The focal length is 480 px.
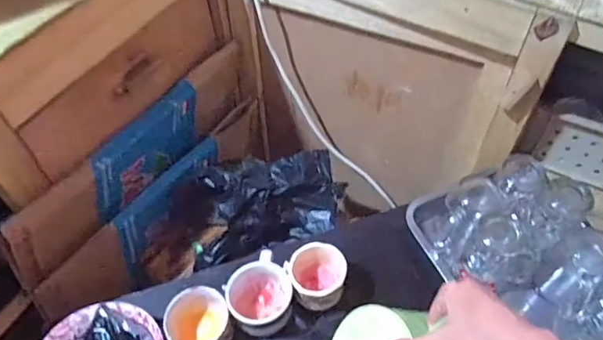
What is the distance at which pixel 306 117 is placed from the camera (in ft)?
3.248

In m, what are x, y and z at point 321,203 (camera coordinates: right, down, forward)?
(0.037, 0.058, 0.826)

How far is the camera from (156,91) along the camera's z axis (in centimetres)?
81.2

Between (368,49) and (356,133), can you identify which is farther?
(356,133)

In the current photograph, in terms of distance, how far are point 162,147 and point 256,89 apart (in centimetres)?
26.1

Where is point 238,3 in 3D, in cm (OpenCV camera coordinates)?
(-11.1, -30.1, 90.3)

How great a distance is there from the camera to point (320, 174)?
2.737 ft

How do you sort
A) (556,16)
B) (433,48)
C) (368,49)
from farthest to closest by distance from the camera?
1. (368,49)
2. (433,48)
3. (556,16)

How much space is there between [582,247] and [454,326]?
385mm

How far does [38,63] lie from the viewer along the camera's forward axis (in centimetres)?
63.5

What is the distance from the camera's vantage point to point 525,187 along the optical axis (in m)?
0.677

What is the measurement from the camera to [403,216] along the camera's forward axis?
74.4 cm

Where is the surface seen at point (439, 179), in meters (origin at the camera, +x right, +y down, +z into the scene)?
(0.285, 0.021, 0.966)

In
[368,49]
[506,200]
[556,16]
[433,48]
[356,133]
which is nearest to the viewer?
[556,16]

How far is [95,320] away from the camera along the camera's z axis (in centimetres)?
64.0

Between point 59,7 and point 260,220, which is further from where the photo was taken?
point 260,220

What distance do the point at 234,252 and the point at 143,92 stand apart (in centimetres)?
30.0

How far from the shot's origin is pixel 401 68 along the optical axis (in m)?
0.848

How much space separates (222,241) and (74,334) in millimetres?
260

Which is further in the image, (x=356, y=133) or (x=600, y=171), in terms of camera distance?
(x=356, y=133)

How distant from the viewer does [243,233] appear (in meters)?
0.837

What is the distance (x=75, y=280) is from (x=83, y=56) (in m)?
0.323

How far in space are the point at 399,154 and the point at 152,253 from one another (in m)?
0.509
